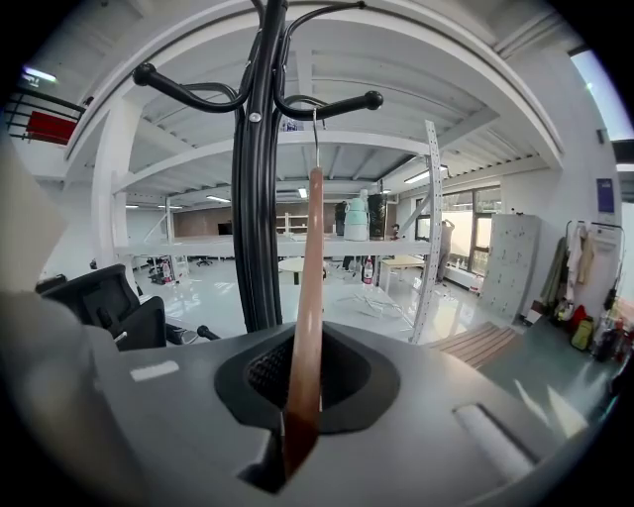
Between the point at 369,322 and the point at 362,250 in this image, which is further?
the point at 369,322

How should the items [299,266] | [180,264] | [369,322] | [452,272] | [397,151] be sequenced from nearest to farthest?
1. [397,151]
2. [369,322]
3. [180,264]
4. [299,266]
5. [452,272]

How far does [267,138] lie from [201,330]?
0.992 feet

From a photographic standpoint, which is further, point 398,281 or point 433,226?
point 398,281

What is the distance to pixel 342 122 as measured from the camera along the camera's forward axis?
62.08 inches

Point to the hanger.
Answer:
(309, 277)

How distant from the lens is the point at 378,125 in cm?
156.6

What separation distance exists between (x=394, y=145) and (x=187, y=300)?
4.793 ft

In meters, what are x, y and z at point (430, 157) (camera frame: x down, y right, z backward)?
(-0.383, 0.476, -0.482)

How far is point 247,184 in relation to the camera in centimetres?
13.7

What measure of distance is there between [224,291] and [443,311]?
3221 mm

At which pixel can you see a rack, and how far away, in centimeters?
(256, 198), 14.2 centimeters

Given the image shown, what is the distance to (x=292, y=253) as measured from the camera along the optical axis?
0.517 metres

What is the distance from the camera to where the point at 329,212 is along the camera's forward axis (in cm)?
436.4

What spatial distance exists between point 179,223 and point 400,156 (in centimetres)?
689.9

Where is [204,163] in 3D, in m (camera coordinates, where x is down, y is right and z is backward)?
(-0.423, -0.555, -0.580)

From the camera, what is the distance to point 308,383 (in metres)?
0.065

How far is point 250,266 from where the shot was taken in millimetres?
152

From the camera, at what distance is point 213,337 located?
0.673ft
